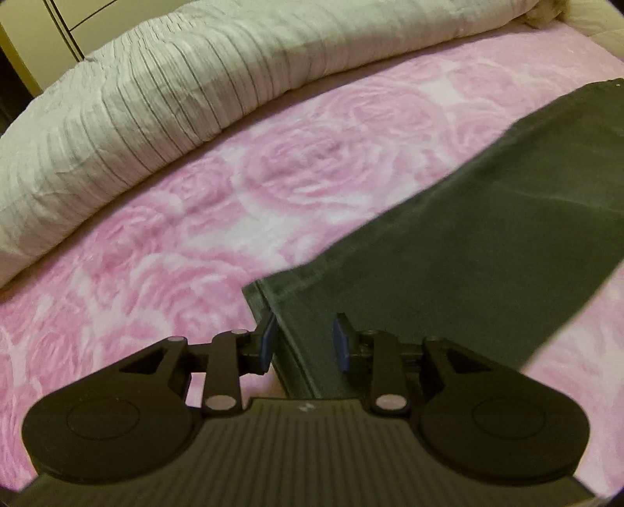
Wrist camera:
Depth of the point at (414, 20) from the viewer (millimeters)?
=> 269 millimeters.
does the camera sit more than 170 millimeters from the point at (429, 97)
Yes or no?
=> Yes.
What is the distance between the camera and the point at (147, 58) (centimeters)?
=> 20.8 centimeters.
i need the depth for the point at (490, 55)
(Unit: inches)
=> 12.8 inches.
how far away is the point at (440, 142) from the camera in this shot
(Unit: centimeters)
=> 24.1 centimeters.
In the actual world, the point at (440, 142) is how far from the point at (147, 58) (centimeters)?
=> 30.4 centimeters.
